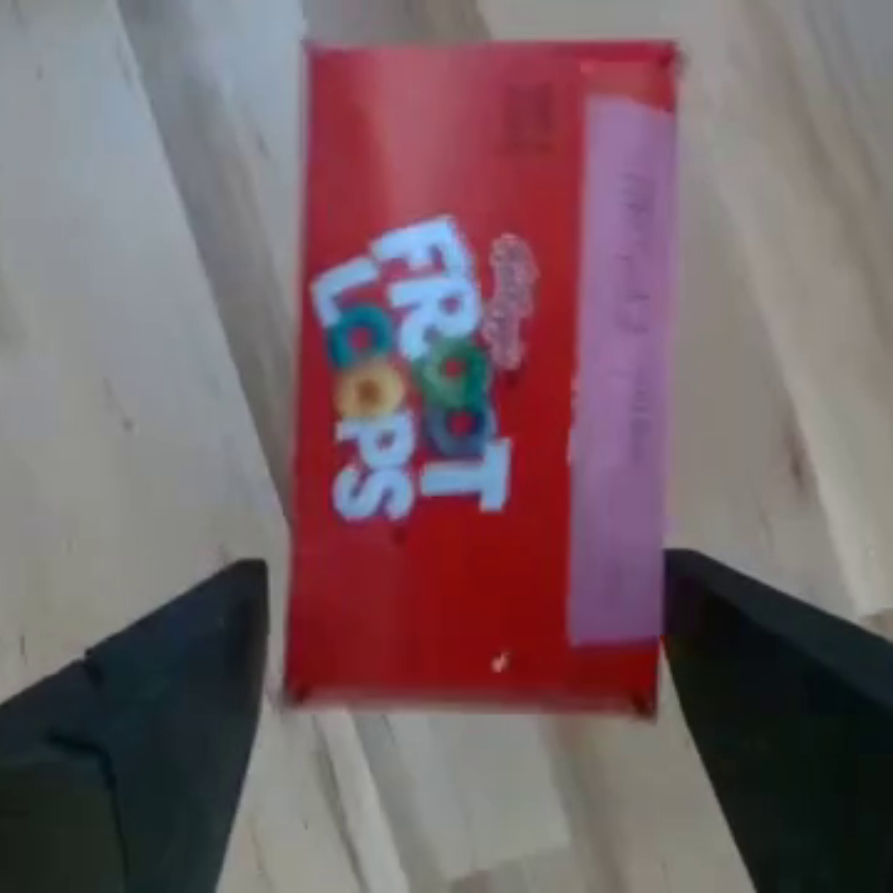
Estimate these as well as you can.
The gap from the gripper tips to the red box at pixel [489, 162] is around 5.4 cm.
